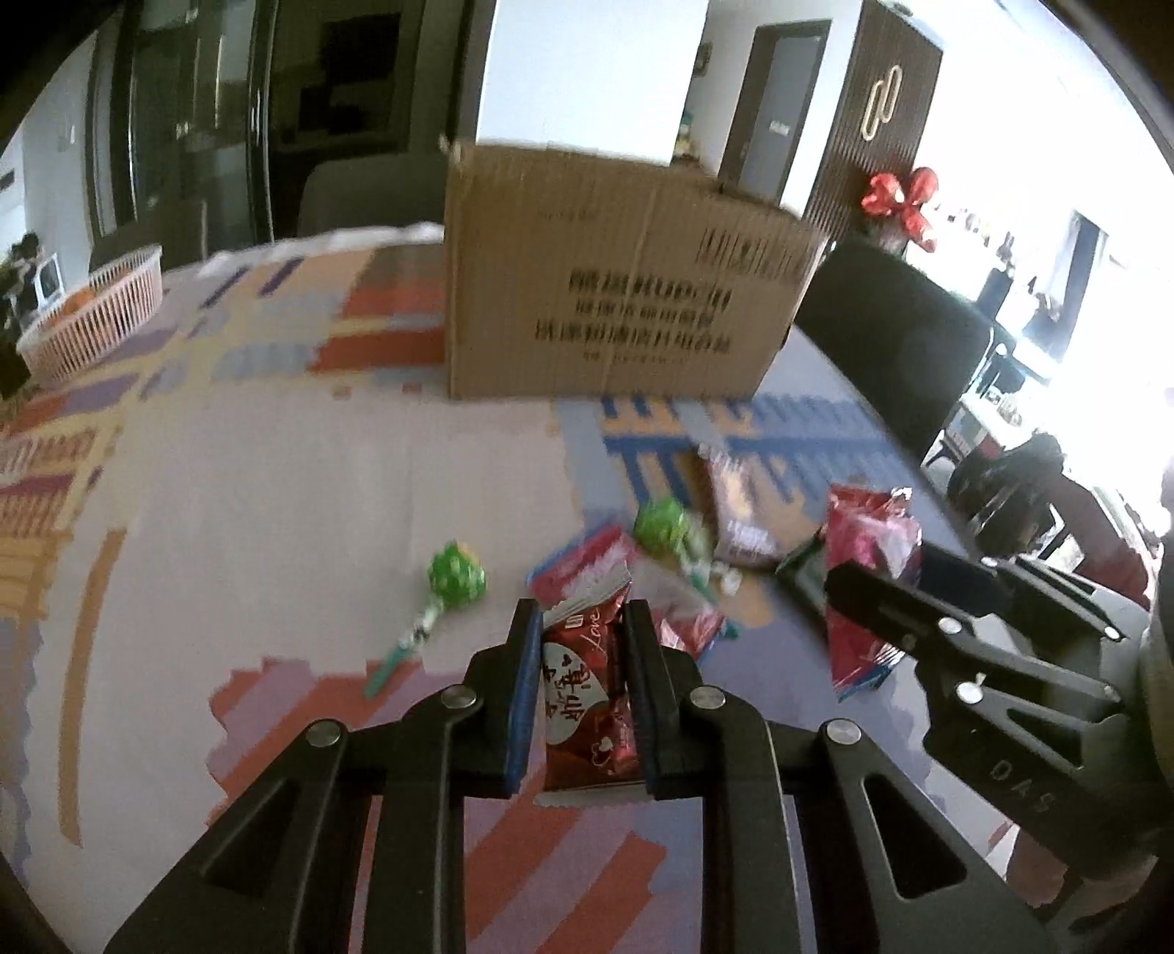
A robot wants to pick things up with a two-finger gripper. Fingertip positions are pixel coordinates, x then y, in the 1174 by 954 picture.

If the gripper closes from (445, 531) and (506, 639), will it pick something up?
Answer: Yes

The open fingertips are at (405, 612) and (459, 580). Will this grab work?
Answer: No

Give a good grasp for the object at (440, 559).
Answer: [[405, 546], [500, 651]]

